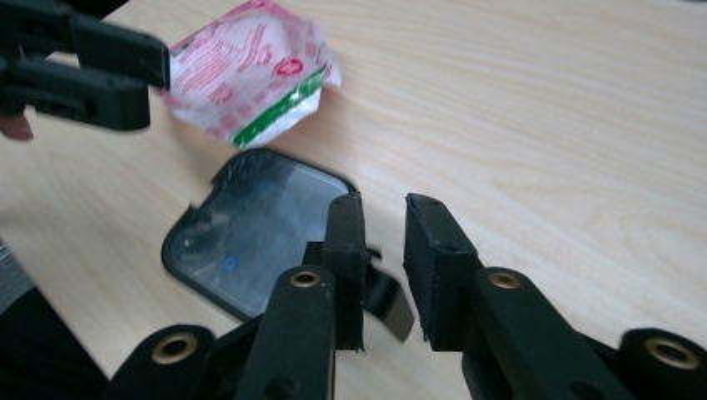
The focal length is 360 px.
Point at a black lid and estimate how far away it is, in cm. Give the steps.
Pixel: (250, 234)
Endpoints: (198, 292), (305, 164)
Size in the image = √((305 - 198)² + (292 - 164)²) = 167 px
True size ≈ 6.9 cm
Distance = focal length × true size / size in the image = 360 × 6.9 / 167 = 14.9 cm
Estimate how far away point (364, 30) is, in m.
0.35
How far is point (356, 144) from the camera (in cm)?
28.1
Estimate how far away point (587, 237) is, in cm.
21.6
